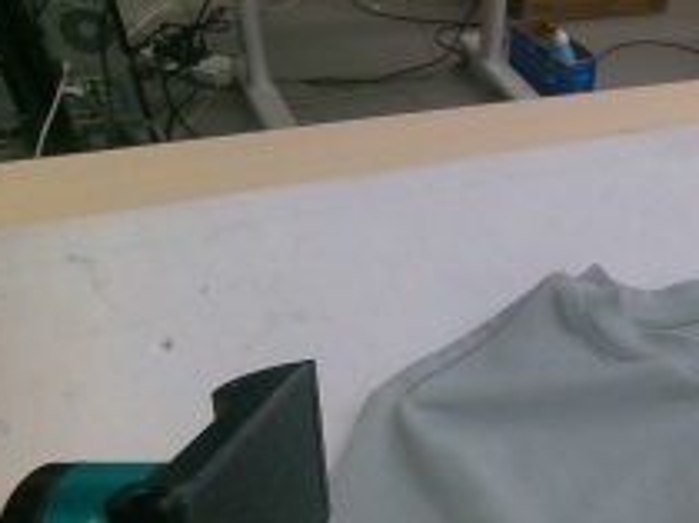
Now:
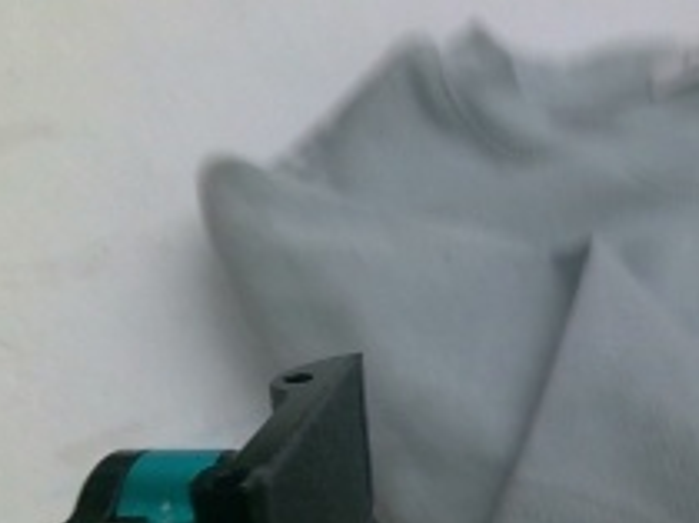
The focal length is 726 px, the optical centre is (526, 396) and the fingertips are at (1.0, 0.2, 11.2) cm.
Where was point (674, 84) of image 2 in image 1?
out of view
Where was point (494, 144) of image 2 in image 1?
[604, 345]
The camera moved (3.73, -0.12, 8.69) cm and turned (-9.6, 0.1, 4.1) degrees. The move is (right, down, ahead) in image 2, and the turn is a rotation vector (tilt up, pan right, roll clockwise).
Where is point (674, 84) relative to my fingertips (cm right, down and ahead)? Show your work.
Match in image 1: out of view, so can't triangulate
Depth: about 22.7 cm
Right of the camera = (x - centre x) * depth / focal length = (674 - 526) * 22.7 / 726 = 4.6 cm
Down from the camera = (y - centre y) * depth / focal length = (84 - 396) * 22.7 / 726 = -9.8 cm
From the fingertips = (right, down, depth) - fingertips = (4.6, -9.8, 22.7) - (1.0, 0.2, 11.2) = (3.6, -10.0, 11.5) cm
Would closing now pinch that exact spot? no
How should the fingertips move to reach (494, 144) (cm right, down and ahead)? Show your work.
Match in image 1: (604, 345)
Lens distortion: small
Corrected for the turn = (604, 345) rotated by (9.6, -0.1, -4.1) degrees = (596, 215)
Shift in x = 596 - 494 = 102 px
Pixels from centre = 596 - 526 = 70 px
Depth = (focal length * move right - pixels from centre * move ahead) / shift = (726 * 3.73 - 70 * 8.69) / 102 = (2707.98 - 608.3) / 102 = 2099.68 / 102 = 20.6 cm
Right of the camera = (x - centre x) * depth / focal length = (494 - 526) * 20.6 / 726 = -0.9 cm
Down from the camera = (y - centre y) * depth / focal length = (144 - 396) * 20.6 / 726 = -7.2 cm
From the fingertips = (right, down, depth) - fingertips = (-0.9, -7.2, 20.6) - (1.0, 0.2, 11.2) = (-1.9, -7.4, 9.4) cm
Would closing now pinch that exact spot? no
